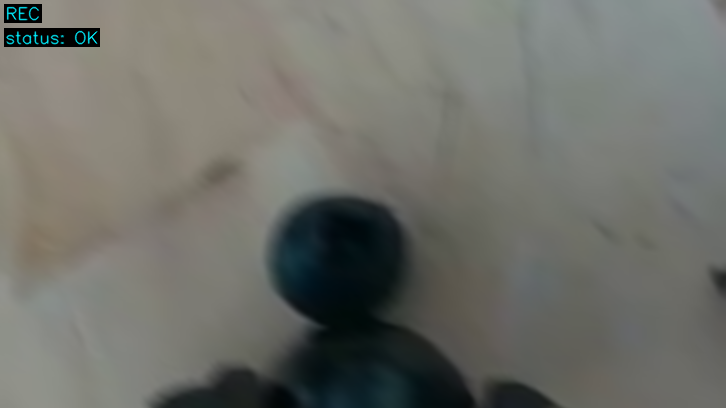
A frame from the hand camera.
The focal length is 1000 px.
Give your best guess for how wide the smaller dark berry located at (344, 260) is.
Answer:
1.5cm
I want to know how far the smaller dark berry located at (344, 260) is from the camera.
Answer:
11.0cm
